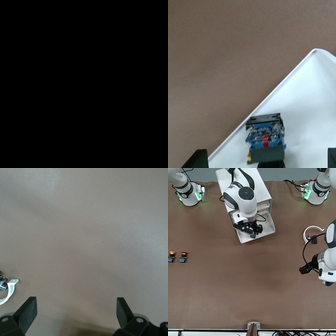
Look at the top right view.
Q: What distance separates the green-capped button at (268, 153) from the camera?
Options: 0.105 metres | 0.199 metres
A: 0.199 metres
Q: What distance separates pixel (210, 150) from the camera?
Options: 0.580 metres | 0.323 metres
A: 0.323 metres
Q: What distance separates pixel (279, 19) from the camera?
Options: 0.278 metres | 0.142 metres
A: 0.278 metres
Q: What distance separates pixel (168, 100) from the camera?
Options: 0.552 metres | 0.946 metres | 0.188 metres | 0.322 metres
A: 0.322 metres
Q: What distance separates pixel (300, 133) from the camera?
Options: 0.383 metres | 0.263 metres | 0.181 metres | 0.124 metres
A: 0.263 metres
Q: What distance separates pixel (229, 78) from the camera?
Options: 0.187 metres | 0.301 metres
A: 0.301 metres
